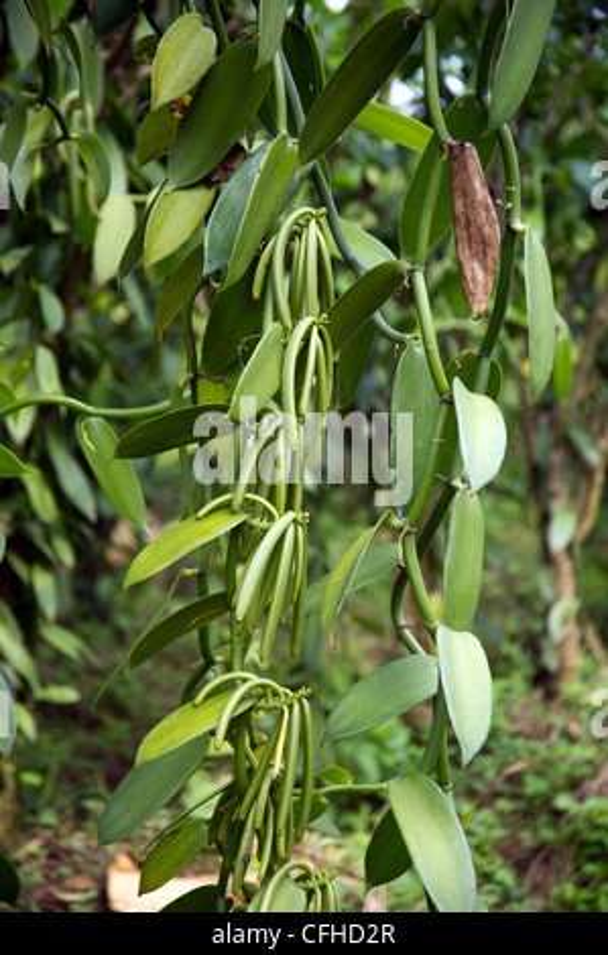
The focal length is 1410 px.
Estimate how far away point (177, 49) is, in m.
1.16
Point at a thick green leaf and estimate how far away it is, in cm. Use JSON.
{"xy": [539, 313], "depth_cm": 109.2}
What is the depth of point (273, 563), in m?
1.06
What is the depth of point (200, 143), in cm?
118.5
